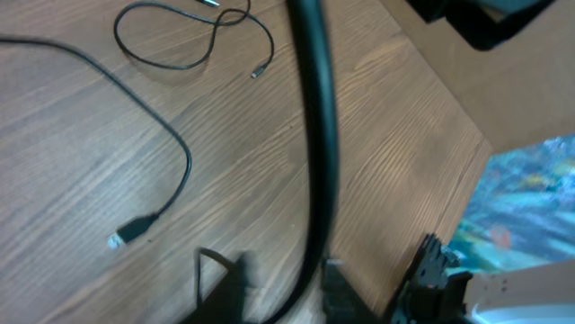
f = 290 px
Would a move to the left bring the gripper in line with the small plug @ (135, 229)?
Yes.

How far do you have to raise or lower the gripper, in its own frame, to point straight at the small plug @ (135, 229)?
Down 17.7 centimetres.

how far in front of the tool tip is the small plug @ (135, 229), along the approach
23.6 centimetres.

